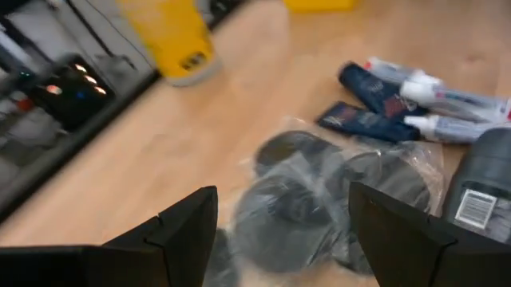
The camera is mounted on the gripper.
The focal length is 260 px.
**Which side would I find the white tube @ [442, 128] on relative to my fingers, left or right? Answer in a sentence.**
It's right for the white tube @ [442, 128].

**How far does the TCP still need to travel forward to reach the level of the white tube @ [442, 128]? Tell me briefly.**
0.128 meters ahead.

